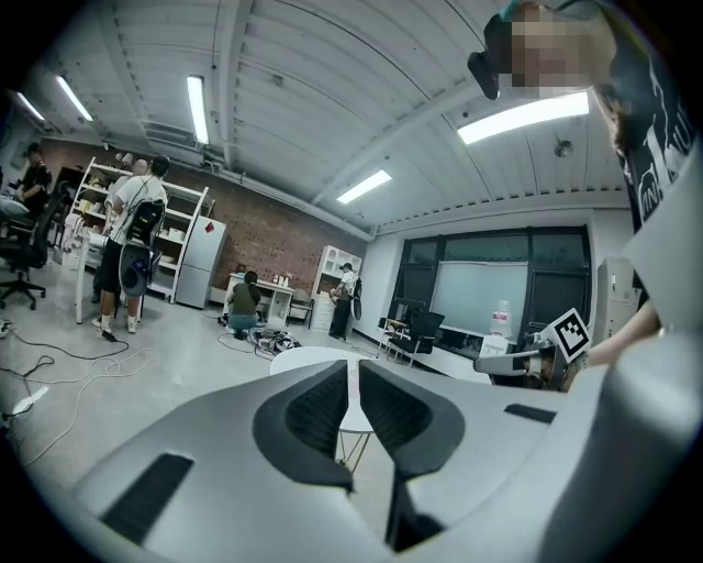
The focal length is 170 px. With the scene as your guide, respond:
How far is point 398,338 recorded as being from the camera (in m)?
2.714

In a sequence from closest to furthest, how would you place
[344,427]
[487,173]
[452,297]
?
[344,427] → [487,173] → [452,297]

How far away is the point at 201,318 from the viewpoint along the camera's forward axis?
6.340 feet

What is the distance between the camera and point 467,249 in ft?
9.067

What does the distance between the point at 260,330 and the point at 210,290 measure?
1329 mm

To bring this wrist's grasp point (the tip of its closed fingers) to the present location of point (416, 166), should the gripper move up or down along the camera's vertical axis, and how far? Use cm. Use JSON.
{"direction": "up", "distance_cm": 167.1}

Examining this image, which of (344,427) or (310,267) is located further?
(310,267)

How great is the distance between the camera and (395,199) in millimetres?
2951

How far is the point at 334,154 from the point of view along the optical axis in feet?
6.991

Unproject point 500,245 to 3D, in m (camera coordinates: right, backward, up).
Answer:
(2.523, -2.268, 0.606)

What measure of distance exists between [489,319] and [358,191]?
291.5cm

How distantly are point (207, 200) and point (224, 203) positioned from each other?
0.358 meters

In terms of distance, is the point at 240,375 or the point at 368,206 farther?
the point at 368,206

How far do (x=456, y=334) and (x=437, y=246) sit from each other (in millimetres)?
1775

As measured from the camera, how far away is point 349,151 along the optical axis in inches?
79.14

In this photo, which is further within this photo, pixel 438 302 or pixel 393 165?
pixel 438 302

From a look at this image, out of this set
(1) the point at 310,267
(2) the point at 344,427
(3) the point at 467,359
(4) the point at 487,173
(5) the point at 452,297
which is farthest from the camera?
(1) the point at 310,267

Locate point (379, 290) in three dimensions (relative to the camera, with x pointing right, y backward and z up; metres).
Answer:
(0.617, -3.837, -0.230)

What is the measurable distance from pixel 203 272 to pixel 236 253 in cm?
85.3

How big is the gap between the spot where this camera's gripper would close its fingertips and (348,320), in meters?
3.483

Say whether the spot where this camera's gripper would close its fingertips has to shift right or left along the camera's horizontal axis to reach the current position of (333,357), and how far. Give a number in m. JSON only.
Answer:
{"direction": "left", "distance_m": 0.096}

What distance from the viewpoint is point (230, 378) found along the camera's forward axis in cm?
107.5

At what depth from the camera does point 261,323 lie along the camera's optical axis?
2.605 meters

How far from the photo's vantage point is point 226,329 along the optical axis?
190.3 centimetres

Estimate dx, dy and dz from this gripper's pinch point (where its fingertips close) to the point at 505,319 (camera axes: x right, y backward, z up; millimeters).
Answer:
(1837, -1453, -411)

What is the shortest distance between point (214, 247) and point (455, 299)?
13.934 ft

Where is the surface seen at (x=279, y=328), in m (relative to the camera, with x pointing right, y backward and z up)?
(-1.362, -2.869, -0.876)
